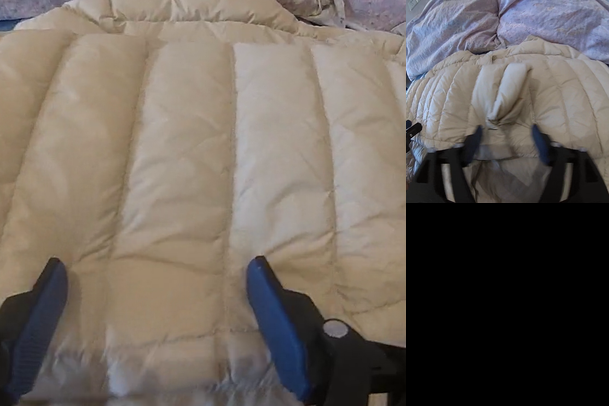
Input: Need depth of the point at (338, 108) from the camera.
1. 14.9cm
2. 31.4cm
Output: 1. 14.9cm
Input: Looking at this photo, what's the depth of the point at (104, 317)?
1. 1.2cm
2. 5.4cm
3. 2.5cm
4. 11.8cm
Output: 4. 11.8cm
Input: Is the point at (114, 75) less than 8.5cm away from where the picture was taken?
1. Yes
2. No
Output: 2. No
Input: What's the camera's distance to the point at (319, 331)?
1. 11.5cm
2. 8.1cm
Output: 2. 8.1cm
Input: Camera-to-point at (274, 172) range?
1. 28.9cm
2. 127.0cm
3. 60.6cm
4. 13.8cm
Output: 4. 13.8cm
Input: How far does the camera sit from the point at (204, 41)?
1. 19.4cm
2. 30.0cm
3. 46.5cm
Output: 1. 19.4cm
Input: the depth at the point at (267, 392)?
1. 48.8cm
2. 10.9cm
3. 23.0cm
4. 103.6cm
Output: 2. 10.9cm
